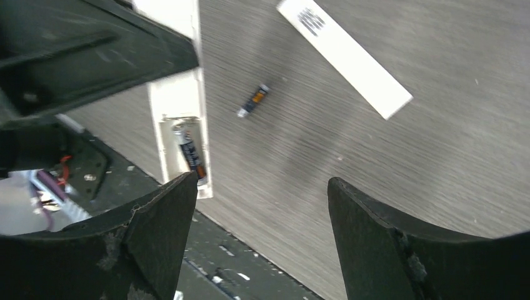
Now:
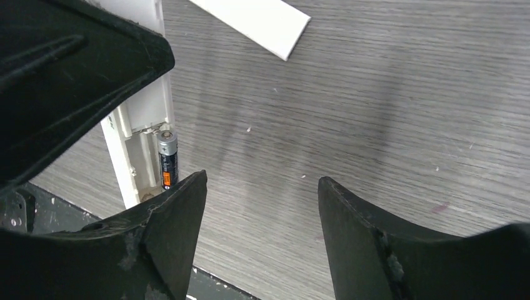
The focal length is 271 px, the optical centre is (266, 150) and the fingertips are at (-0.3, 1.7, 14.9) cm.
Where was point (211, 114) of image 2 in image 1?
[312, 138]
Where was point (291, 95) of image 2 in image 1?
[381, 144]
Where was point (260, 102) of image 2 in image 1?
[355, 142]
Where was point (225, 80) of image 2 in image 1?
[332, 118]
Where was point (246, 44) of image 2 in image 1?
[356, 98]
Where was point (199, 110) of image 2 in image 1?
[303, 133]
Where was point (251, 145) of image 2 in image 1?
[338, 170]
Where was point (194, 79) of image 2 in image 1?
[306, 109]
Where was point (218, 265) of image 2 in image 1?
[279, 254]
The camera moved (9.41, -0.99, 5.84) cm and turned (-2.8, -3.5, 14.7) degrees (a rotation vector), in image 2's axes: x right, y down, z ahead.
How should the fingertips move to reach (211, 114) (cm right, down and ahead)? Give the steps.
Match in image 1: (312, 138)
Lens distortion: small
Without the rotation = (312, 138) rotated by (2.8, 3.5, -14.7) degrees = (323, 111)
Shift in x = 323 − 211 = 112 px
Pixels from centre = 323 − 266 = 57 px
Depth = (focal length × move right − pixels from centre × move ahead) / shift = (271 × 9.41 − 57 × 5.84) / 112 = (2550.11 − 332.88) / 112 = 2217.23 / 112 = 19.8 cm
Right of the camera = (x − centre x) × depth / focal length = (211 − 266) × 19.8 / 271 = -4.0 cm
Down from the camera = (y − centre y) × depth / focal length = (114 − 150) × 19.8 / 271 = -2.6 cm
Offset = (right, down, depth) − fingertips = (-4.0, -2.6, 19.8) − (-0.3, 1.7, 14.9) = (-3.7, -4.3, 4.9) cm
If I closed now, would that point be between the fingertips? no
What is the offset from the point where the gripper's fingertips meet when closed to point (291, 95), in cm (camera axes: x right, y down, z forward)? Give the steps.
Match in image 1: (381, 144)
Lens distortion: small
Without the rotation = (381, 144) rotated by (2.8, 3.5, -14.7) degrees = (394, 98)
Shift in x = 394 − 291 = 103 px
Pixels from centre = 394 − 266 = 128 px
Depth = (focal length × move right − pixels from centre × move ahead) / shift = (271 × 9.41 − 128 × 5.84) / 103 = (2550.11 − 747.52) / 103 = 1802.59 / 103 = 17.5 cm
Right of the camera = (x − centre x) × depth / focal length = (291 − 266) × 17.5 / 271 = 1.6 cm
Down from the camera = (y − centre y) × depth / focal length = (95 − 150) × 17.5 / 271 = -3.6 cm
Offset = (right, down, depth) − fingertips = (1.6, -3.6, 17.5) − (-0.3, 1.7, 14.9) = (1.9, -5.3, 2.6) cm
If I closed now, would that point be between the fingertips? no
